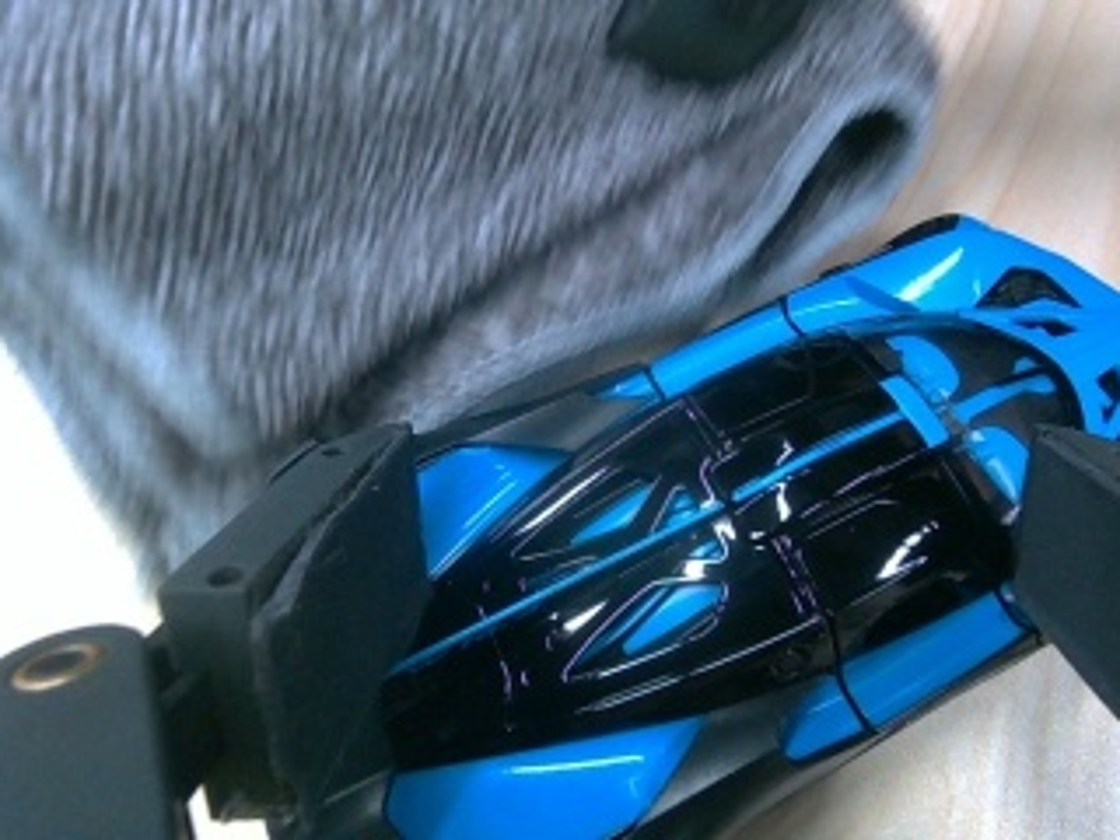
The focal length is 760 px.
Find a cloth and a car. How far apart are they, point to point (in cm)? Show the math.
Cloth: pixel (292, 215), depth ≈ 10.7 cm
Car: pixel (719, 519), depth ≈ 10.1 cm
Gap across the image ≈ 7.3 cm
Depth gap = 10.7 - 10.1 = 0.6 cm
Straight-line distance = √(gap across the image² + depth gap²) = √(7.3² + 0.6²) = 7.3 cm
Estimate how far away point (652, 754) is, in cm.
9.2
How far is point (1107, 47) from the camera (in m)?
0.19
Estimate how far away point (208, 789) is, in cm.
6.3
